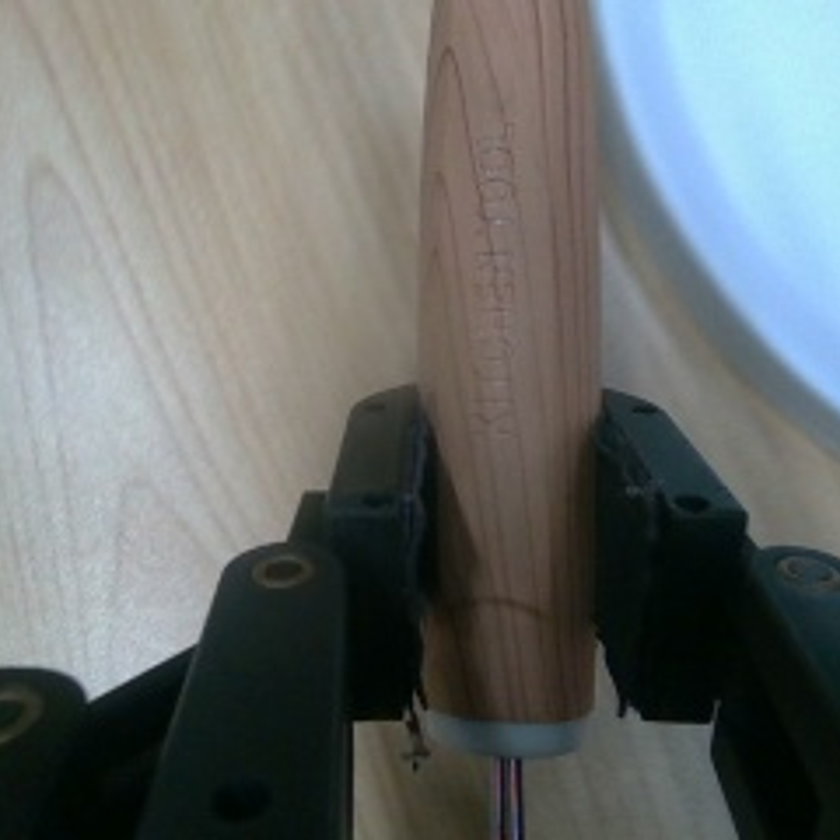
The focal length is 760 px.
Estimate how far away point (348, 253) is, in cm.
14.1
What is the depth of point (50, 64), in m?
0.141
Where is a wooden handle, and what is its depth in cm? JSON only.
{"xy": [505, 341], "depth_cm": 9.2}
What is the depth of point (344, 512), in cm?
7.5
